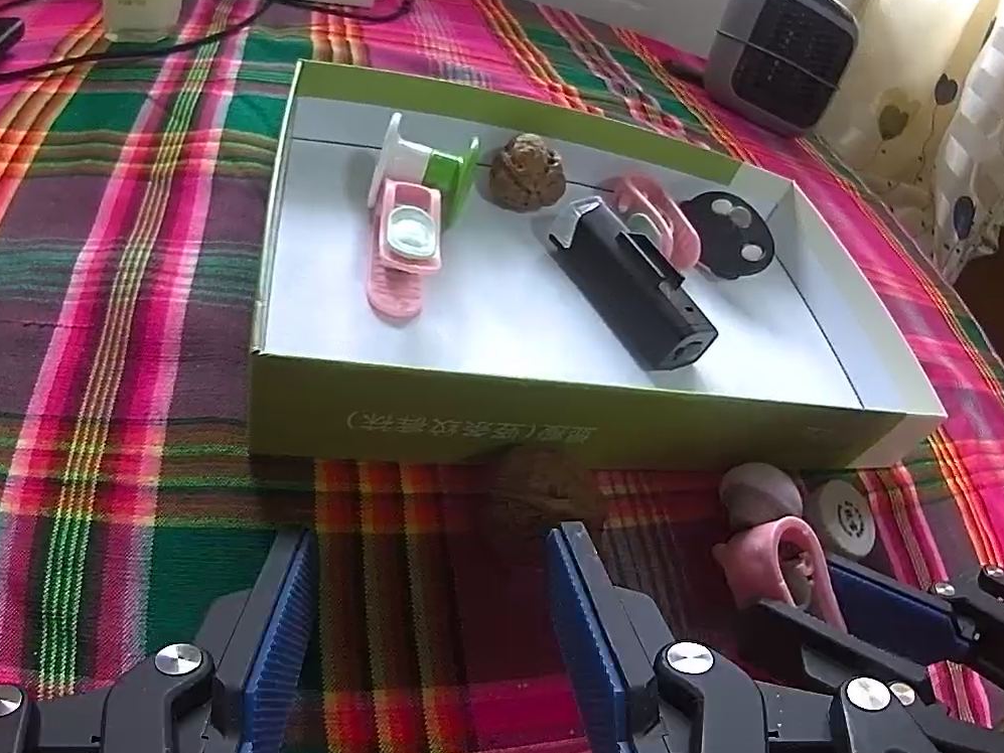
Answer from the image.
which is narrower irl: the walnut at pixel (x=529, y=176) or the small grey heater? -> The walnut
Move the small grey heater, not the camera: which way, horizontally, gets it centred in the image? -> Left
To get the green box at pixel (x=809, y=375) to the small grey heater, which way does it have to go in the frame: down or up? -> Up
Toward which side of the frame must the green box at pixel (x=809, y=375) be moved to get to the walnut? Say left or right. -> Left
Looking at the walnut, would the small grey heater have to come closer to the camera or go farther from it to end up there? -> Closer
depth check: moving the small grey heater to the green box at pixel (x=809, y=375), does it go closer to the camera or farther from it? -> Closer
